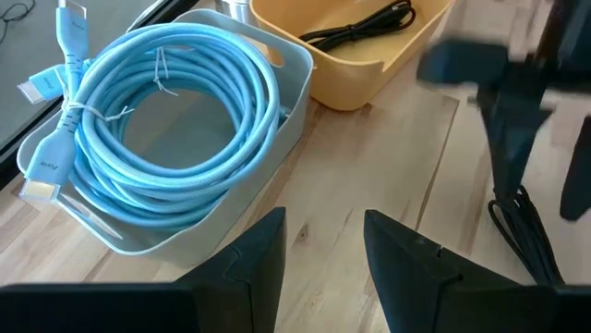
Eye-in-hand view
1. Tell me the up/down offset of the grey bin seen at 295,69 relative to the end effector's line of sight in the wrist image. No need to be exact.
up 5 centimetres
